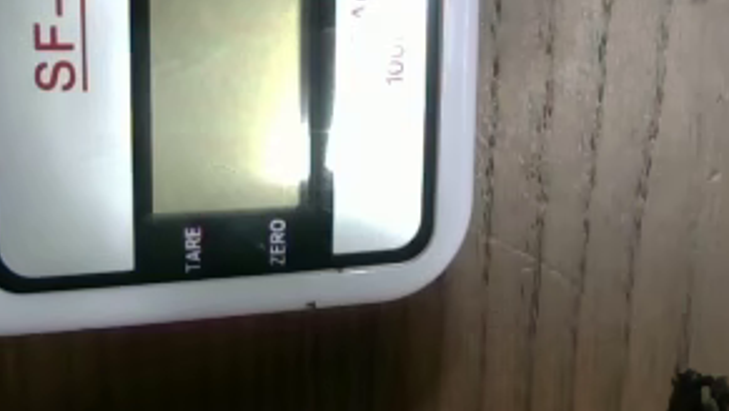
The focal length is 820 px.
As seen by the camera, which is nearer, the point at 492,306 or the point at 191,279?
the point at 191,279

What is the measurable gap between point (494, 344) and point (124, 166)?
0.068 m

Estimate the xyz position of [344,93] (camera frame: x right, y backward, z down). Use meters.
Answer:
(-0.003, -0.101, -0.014)

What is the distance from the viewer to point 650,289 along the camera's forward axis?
0.453ft

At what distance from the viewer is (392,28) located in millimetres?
102

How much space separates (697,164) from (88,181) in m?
0.096

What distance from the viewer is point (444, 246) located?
0.110 meters

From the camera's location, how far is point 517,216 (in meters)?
0.129

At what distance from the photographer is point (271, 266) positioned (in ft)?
0.333

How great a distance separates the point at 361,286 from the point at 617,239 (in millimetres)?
49

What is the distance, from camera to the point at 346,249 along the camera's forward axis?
0.105 meters

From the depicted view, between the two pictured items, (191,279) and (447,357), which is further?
(447,357)

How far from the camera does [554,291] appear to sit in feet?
0.439

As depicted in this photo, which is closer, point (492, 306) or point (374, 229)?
point (374, 229)

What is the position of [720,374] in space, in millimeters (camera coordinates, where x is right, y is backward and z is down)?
(59, -145, 28)

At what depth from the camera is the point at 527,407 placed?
13.7cm

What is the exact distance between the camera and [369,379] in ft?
0.421

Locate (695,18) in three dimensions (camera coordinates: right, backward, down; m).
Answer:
(0.051, -0.131, -0.029)

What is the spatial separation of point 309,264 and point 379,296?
0.036ft

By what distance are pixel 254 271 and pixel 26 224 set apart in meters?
0.028

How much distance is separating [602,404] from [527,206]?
37 millimetres
